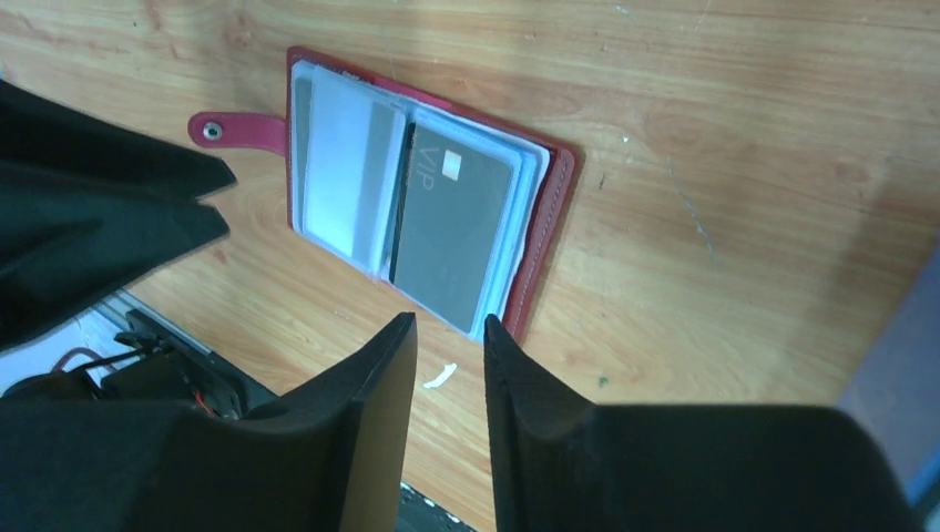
Euclidean distance to the card holder @ (429, 187) from fingertips:
8 cm
the dark VIP card @ (458, 177) depth estimate:
20 cm
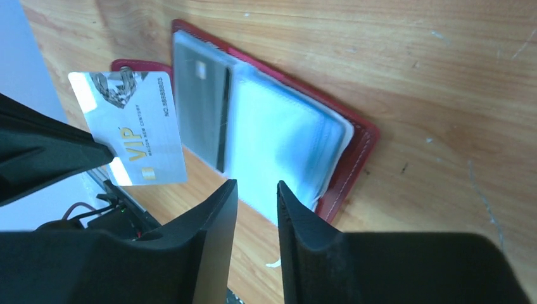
Euclidean distance to the card holder @ (364, 131) from fingertips:
6 cm
the white card @ (125, 99) depth estimate:
16 cm
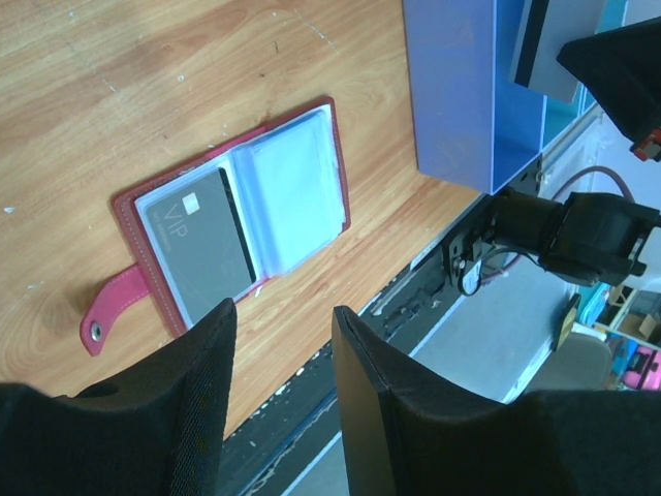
Euclidean distance to the dark grey VIP card @ (195, 216) from fingertips:
12 cm
